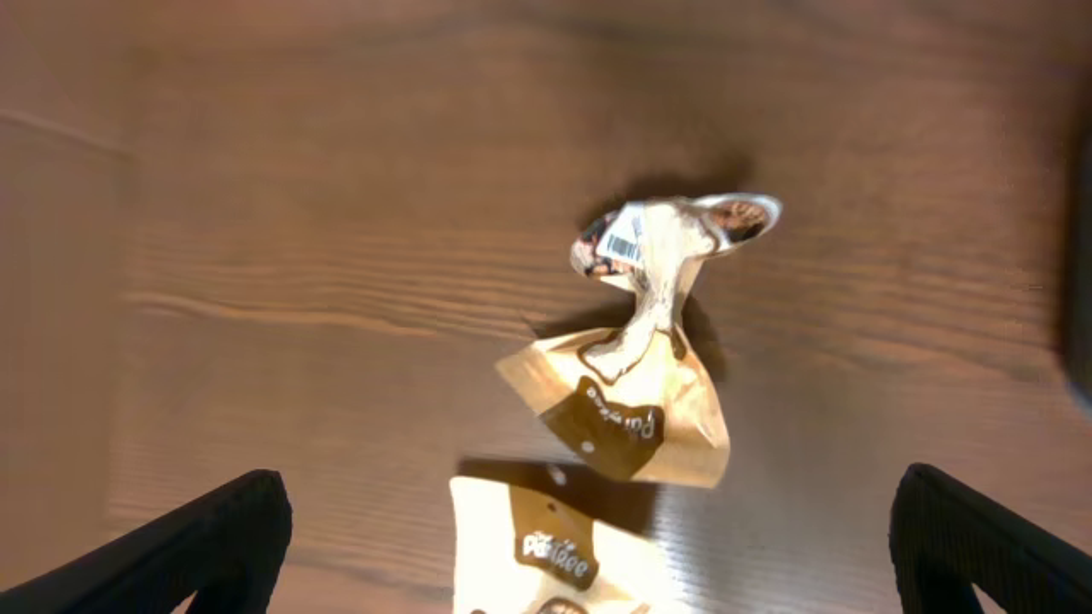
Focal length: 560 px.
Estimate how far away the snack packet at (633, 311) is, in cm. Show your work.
Actual span ≈ 17.9 cm
Edge pixels: (599, 472), (657, 200)
Apparent span = √((657 − 599)² + (472 − 200)²) = 278 px
Distance = focal length × actual span / apparent span = 560 × 17.9 / 278 = 36.1 cm
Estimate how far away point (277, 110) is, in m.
0.442
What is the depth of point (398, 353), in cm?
42.2
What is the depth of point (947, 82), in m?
0.352
